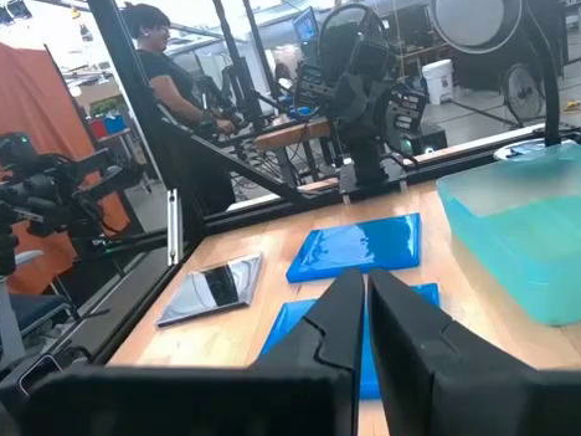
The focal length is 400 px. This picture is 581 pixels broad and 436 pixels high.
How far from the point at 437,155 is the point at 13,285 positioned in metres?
2.280

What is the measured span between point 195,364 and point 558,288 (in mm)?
344

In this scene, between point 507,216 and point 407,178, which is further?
point 407,178

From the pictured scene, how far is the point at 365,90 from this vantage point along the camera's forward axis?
0.572 meters

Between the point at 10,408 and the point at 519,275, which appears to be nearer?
the point at 519,275

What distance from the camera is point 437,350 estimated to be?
0.197 ft

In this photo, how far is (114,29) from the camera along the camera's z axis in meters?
0.691

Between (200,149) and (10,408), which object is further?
(200,149)

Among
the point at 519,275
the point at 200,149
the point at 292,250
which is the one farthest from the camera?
the point at 200,149

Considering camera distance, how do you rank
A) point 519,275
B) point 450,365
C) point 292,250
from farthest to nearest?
point 292,250, point 519,275, point 450,365

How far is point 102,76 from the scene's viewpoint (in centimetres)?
401.5

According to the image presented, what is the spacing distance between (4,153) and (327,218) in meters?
0.580

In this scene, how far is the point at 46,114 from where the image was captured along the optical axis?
2.831 meters

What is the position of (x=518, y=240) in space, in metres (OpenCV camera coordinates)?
(0.264, 0.026, 0.440)

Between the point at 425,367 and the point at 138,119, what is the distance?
77.0cm

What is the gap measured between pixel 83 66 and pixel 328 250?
163.45 inches

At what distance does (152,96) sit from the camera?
0.731 m

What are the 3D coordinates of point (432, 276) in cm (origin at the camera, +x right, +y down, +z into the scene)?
(15.7, 6.4, 43.0)

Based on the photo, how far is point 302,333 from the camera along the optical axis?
0.224 ft

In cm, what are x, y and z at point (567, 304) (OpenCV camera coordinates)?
(21.6, 6.8, 29.1)

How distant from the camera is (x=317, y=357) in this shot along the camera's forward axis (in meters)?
0.060

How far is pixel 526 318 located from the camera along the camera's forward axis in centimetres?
32.2

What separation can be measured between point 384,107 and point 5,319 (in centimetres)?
173.7
